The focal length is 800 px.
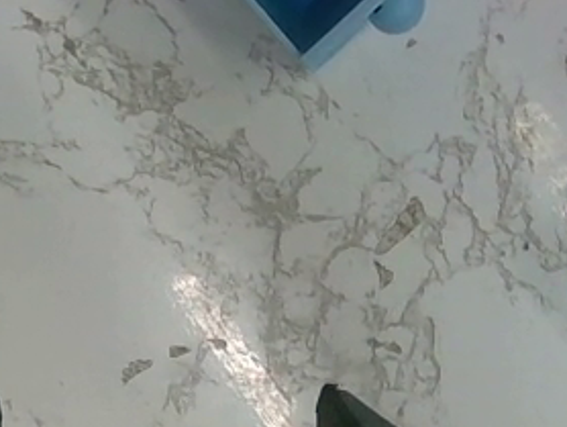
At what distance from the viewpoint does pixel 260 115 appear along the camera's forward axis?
0.332m

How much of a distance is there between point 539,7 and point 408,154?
71 millimetres

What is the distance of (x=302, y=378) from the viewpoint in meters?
0.342

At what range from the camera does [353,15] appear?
0.253m

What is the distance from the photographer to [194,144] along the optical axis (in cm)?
33.2

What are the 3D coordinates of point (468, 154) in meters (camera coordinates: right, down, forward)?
(0.071, -0.022, 0.333)

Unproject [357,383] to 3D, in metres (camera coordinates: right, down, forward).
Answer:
(0.031, 0.072, 0.342)

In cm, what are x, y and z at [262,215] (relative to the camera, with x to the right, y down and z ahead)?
(-1.0, 0.1, 33.5)

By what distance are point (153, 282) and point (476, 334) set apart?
0.135m

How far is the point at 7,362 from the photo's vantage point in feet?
1.120

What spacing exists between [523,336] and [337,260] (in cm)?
8.1

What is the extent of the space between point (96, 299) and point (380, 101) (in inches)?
5.61

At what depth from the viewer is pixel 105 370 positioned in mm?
342

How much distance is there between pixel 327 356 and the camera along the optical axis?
341 mm

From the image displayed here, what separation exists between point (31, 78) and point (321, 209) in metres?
0.132

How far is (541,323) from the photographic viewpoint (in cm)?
34.0

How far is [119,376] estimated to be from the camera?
1.122 ft

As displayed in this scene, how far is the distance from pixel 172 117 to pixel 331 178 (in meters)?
0.069
